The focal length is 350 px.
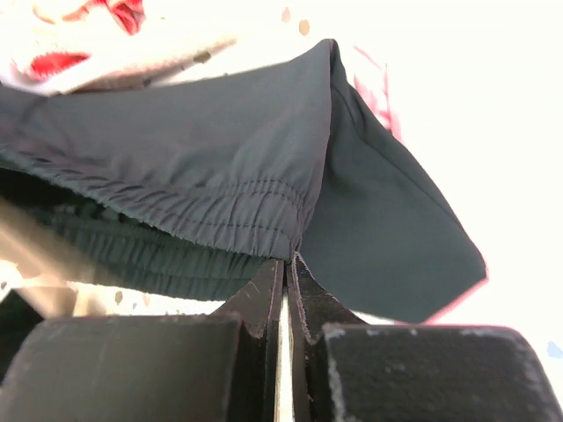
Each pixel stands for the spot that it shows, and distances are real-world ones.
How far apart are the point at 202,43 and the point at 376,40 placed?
0.531 feet

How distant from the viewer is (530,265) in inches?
10.51

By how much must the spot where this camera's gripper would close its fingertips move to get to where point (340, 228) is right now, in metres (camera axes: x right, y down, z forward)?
(0.044, -0.008, 0.135)

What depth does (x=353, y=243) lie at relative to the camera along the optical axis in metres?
0.282

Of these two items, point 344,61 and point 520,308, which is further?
point 344,61

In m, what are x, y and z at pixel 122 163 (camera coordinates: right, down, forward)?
(-0.113, -0.037, 0.235)

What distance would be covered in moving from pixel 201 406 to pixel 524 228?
304mm

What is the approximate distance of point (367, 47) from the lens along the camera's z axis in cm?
30.5

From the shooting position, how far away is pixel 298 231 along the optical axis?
0.152 m

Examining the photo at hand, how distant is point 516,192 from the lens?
0.266 meters

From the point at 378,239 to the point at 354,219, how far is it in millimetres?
25

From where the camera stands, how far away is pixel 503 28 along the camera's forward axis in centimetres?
26.6

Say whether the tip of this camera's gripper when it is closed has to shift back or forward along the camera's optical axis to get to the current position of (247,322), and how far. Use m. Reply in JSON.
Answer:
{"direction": "back", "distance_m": 0.074}

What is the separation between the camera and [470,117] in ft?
0.898

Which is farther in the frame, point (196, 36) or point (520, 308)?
point (196, 36)

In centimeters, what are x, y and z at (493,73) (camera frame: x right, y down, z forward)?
(16.1, -11.2, 26.9)

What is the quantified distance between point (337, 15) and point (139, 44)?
17.9 centimetres

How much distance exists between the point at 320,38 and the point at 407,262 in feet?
0.726

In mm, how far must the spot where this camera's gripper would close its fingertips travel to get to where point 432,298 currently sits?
175

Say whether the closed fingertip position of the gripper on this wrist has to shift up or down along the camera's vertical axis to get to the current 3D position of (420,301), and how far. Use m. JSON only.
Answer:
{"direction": "down", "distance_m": 0.050}

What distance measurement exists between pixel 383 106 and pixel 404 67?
0.117 feet

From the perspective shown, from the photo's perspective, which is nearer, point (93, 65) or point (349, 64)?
point (93, 65)

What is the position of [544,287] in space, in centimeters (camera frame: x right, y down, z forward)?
(19.9, 5.5, 26.5)

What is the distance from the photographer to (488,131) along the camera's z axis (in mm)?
270

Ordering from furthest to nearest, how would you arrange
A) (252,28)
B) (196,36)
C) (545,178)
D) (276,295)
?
(252,28), (196,36), (545,178), (276,295)

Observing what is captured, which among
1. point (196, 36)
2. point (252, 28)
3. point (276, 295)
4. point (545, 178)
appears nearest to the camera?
point (276, 295)

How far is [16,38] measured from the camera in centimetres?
29.5
